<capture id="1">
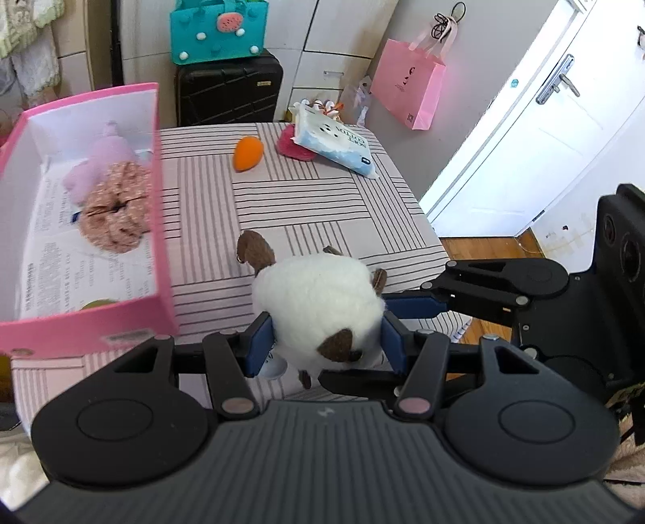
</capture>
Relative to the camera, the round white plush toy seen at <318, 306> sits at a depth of 143 mm.
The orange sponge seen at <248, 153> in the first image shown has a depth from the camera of 379 mm.
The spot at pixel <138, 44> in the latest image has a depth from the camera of 700 mm.
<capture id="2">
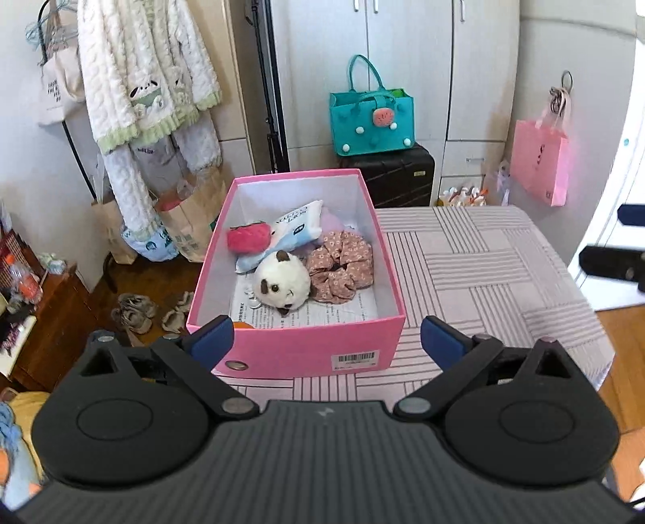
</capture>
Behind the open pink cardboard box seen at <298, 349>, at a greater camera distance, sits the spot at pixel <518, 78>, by 709 mm.
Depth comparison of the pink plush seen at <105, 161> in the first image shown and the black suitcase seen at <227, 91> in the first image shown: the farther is the black suitcase.
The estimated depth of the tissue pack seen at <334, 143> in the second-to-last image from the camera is 422 mm.
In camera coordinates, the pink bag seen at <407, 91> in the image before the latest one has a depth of 921 mm.
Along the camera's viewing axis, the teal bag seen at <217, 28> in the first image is 658 mm out.
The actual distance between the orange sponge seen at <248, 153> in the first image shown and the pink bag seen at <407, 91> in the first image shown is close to 792 mm.
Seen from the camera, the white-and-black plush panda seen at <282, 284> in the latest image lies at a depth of 354 mm.
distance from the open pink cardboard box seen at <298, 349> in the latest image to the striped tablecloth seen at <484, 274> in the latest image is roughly 320 mm
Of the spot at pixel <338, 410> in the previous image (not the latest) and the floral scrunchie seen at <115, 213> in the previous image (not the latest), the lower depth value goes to the spot at pixel <338, 410> in the previous image (not the latest).
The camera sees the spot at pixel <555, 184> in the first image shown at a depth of 1166 mm.
